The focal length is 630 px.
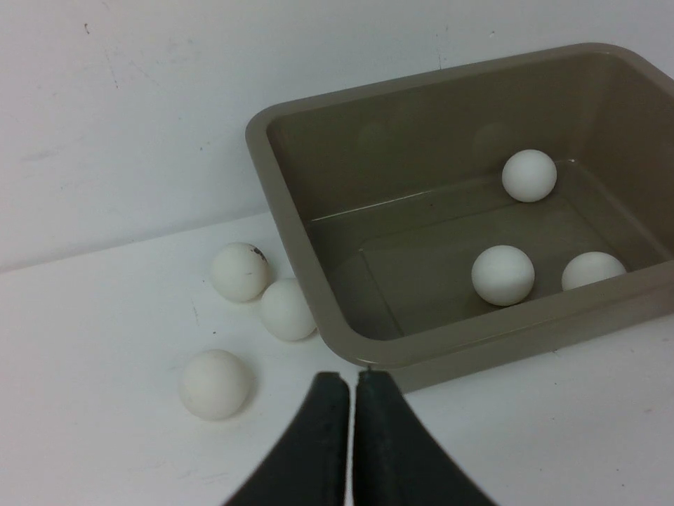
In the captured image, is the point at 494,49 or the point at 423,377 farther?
the point at 494,49

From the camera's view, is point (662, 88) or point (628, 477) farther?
point (662, 88)

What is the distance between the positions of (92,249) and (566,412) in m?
0.352

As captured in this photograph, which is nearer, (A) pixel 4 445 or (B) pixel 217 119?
(A) pixel 4 445

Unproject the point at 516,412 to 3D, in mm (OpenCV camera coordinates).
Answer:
(108, 96, 383)

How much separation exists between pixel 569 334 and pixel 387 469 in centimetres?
35.1

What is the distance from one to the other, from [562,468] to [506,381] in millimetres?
61

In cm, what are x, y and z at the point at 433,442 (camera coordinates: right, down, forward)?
(1.4, 2.7, 8.9)

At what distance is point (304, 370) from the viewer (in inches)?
15.77

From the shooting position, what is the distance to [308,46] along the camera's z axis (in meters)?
0.418

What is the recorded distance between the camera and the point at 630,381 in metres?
0.402

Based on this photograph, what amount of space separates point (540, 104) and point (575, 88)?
0.029 m

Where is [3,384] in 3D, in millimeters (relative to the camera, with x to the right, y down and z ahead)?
(-204, 81, 390)

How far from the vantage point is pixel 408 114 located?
44.8 cm

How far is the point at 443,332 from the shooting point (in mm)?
321

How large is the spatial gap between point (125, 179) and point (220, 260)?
9.4cm

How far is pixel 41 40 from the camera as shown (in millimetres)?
367

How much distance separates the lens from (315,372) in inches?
15.77

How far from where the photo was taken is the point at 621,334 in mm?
430

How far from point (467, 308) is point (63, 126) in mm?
291

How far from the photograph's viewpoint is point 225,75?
16.43 inches
